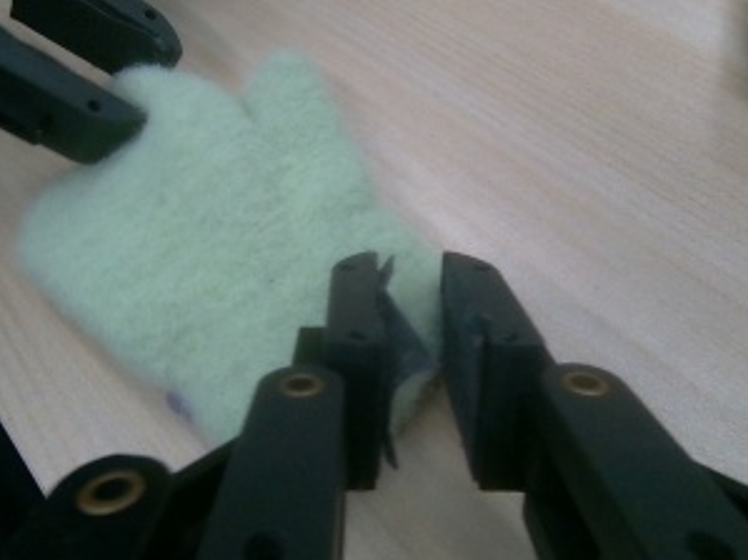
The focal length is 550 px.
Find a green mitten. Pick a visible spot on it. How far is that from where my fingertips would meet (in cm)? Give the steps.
Where the fingertips would meet: pixel (402, 291), depth ≈ 11.2 cm
Green mitten: pixel (188, 236), depth ≈ 10.0 cm
Ahead = object depth − fingertip depth = 10.0 − 11.2 = -1.2 cm
Right of the fingertips ≈ -4.0 cm
Down from the fingertips ≈ -1.1 cm
Distance = √(ahead² + right² + down²) = √((-1.2)² + (-4.0)² + (-1.1)²) = 4.3 cm
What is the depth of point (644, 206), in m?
0.125
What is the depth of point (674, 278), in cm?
11.7
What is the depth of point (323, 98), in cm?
12.9
